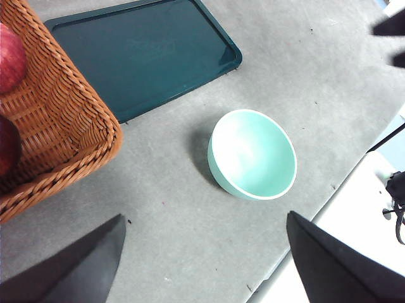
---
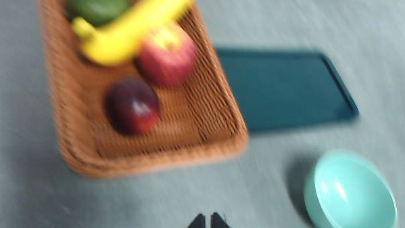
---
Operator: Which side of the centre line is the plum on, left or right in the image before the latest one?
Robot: Left
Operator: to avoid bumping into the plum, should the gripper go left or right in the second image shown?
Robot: Right
